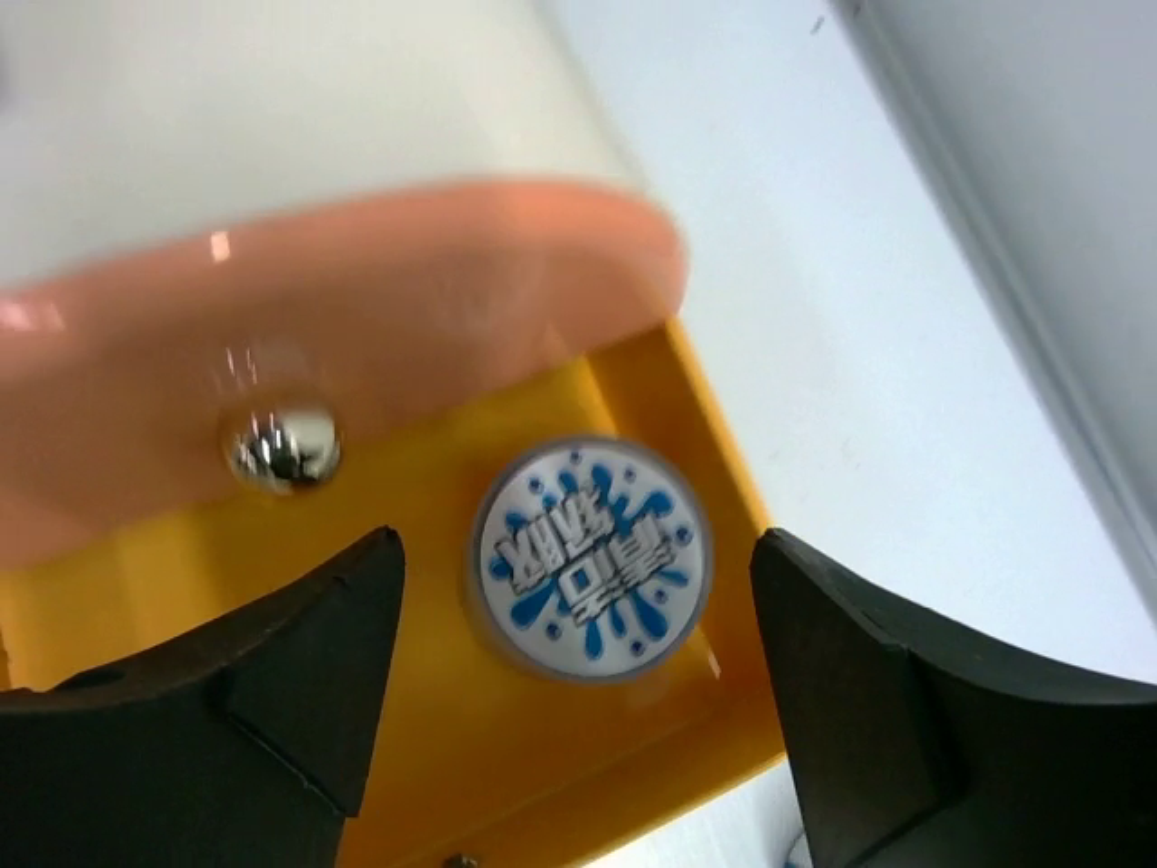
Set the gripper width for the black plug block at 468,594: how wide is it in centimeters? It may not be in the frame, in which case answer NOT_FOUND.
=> NOT_FOUND
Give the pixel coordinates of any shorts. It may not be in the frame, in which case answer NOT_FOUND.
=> NOT_FOUND
